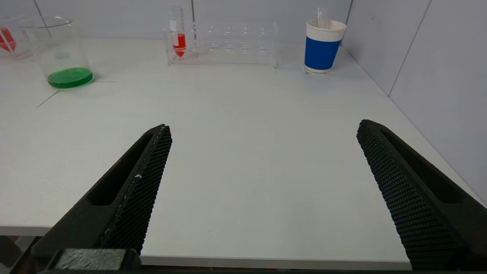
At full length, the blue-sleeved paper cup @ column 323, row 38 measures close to 9.0 centimeters.
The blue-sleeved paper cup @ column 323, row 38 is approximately 6.3 centimeters in width.
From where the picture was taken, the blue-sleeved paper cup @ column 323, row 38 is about 47.0 centimeters away.
